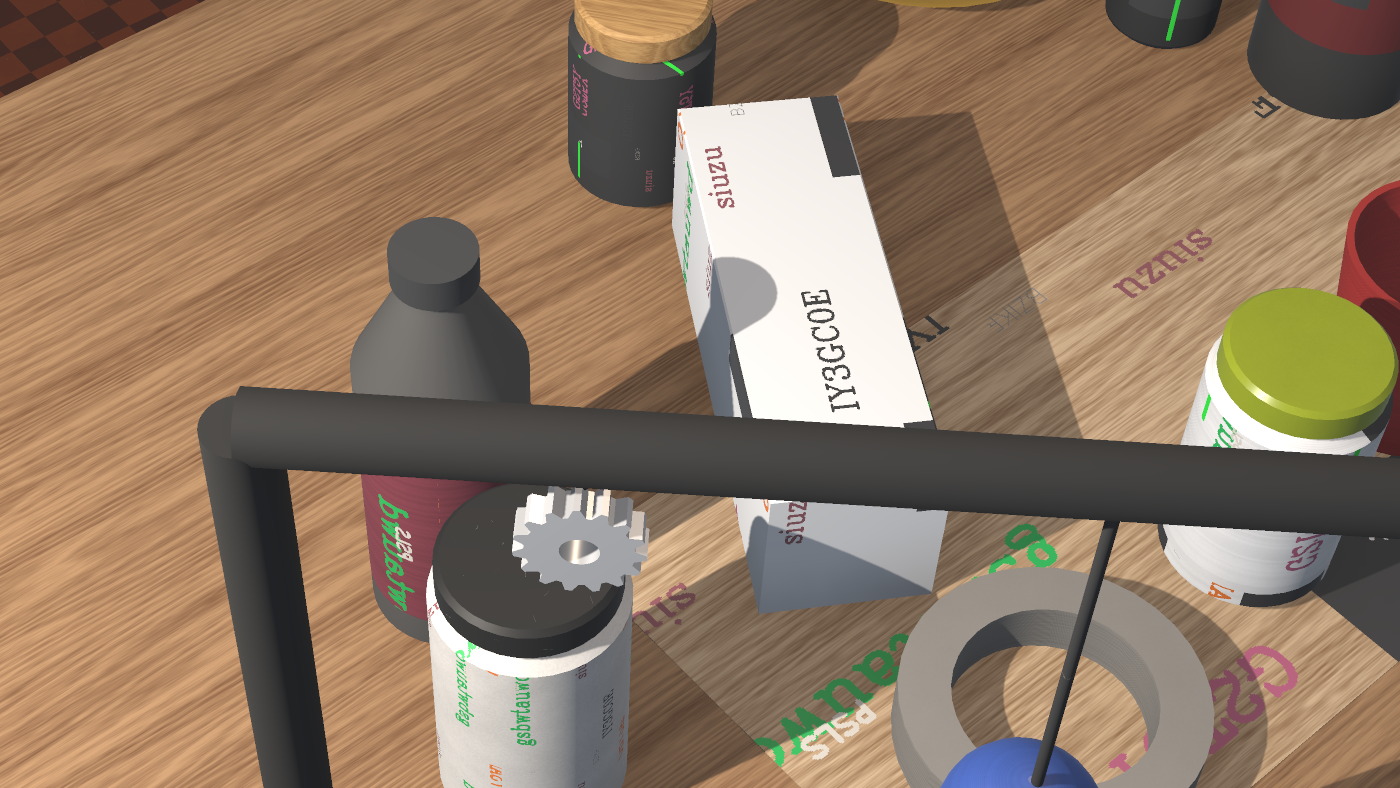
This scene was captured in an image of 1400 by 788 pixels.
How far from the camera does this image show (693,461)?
48.3 centimetres

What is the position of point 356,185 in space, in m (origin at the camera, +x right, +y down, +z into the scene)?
(-0.150, -0.091, 1.059)

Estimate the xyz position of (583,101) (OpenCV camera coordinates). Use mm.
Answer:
(-49, -123, 1017)

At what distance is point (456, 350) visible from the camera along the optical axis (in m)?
0.80

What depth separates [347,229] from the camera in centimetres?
104.2

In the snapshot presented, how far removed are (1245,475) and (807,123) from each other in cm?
53.0

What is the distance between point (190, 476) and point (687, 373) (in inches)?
8.07

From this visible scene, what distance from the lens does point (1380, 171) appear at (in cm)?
109.2

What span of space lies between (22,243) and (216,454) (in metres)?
0.58

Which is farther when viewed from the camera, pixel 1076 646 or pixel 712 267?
pixel 712 267

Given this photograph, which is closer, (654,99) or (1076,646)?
(1076,646)

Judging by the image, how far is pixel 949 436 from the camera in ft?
1.60

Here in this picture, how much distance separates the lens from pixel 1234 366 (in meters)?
0.86

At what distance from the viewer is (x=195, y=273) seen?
102.2 centimetres

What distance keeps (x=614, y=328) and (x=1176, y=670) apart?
27.7 centimetres

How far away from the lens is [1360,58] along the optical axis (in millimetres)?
1083

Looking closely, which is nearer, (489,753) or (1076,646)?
(1076,646)
